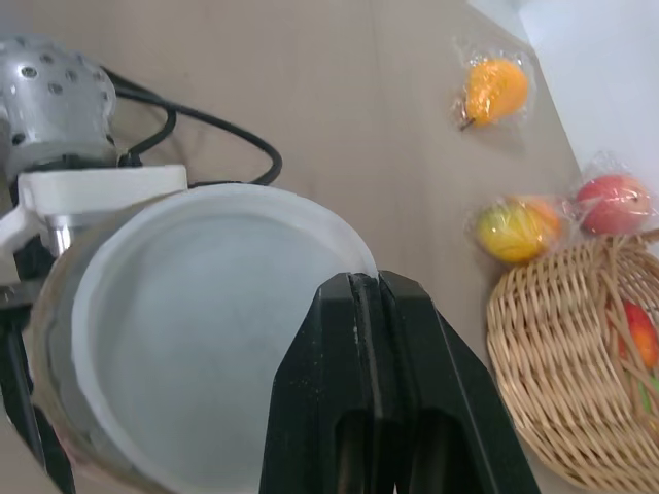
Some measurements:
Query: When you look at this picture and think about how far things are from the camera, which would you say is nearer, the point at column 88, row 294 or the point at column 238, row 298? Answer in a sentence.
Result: Looking at the point at column 88, row 294 and the point at column 238, row 298, what sits nearer the lens is the point at column 88, row 294.
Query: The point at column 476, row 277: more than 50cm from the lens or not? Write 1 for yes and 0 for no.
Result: 0
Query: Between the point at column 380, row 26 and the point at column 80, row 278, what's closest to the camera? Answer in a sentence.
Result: Weighing the point at column 380, row 26 against the point at column 80, row 278 for camera distance, the nearer is the point at column 80, row 278.
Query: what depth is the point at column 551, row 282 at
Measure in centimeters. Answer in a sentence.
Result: The camera is separated from the point at column 551, row 282 by 34.3cm.
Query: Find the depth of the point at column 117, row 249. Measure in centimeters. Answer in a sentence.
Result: The photo places the point at column 117, row 249 at a depth of 8.2cm.
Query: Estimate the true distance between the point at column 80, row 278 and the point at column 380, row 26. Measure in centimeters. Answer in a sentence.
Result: distance from the point at column 80, row 278 to the point at column 380, row 26 is roughly 49.6cm
